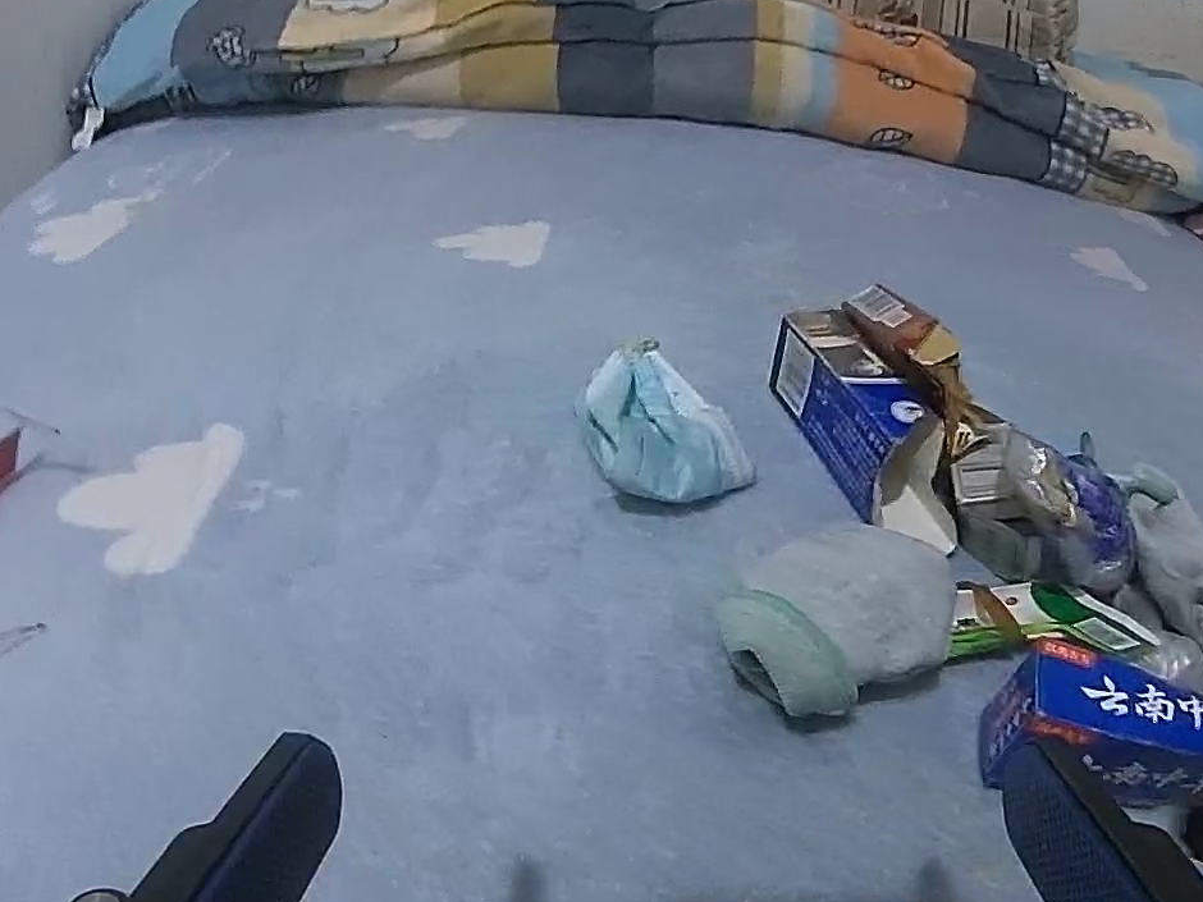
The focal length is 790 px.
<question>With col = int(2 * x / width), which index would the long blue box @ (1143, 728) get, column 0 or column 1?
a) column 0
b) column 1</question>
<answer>b</answer>
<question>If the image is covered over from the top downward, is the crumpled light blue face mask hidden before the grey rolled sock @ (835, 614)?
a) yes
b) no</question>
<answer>a</answer>
